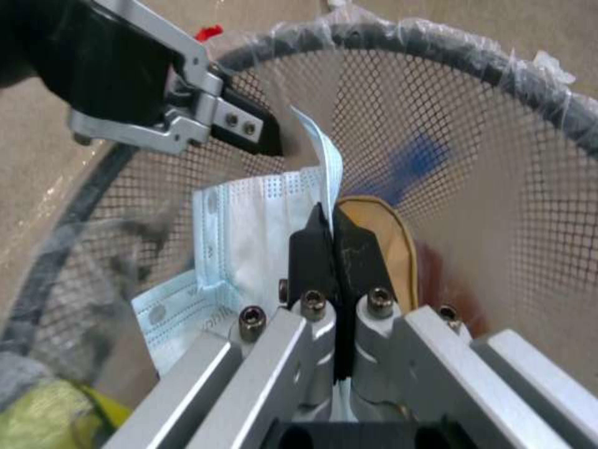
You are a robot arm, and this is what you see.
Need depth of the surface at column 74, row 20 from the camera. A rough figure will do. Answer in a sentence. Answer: The camera is separated from the surface at column 74, row 20 by 10 centimetres.
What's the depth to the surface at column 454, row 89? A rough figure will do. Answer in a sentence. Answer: The distance from the camera to the surface at column 454, row 89 is 14 centimetres.
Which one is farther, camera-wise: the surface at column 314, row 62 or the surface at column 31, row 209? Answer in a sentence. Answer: Between the surface at column 314, row 62 and the surface at column 31, row 209, the more distant from the lens is the surface at column 31, row 209.
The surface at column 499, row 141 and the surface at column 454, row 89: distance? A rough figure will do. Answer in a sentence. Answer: From the surface at column 499, row 141 to the surface at column 454, row 89 it is 3 centimetres.
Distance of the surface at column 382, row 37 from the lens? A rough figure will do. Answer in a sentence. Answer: From the lens, the surface at column 382, row 37 is about 14 centimetres away.
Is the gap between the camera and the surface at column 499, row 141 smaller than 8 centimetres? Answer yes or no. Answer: No
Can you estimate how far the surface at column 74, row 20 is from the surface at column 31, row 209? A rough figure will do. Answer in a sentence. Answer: Going straight from the surface at column 31, row 209 to the surface at column 74, row 20 covers 69 centimetres.
